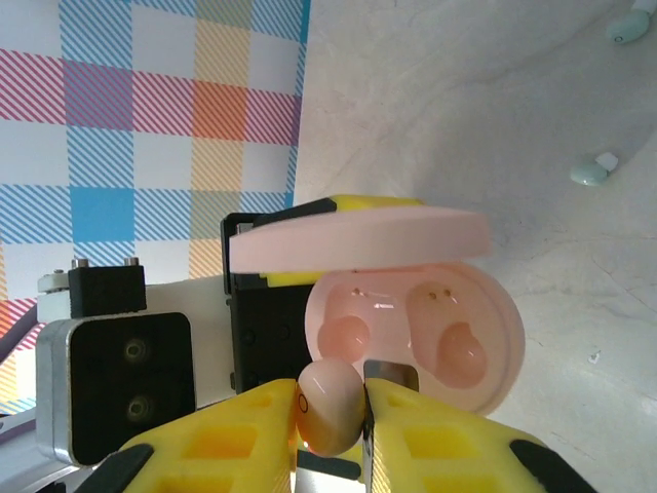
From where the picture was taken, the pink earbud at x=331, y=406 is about 8 cm away.
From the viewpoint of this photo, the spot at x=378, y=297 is 10 cm away.
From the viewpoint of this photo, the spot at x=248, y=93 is 68 cm away.
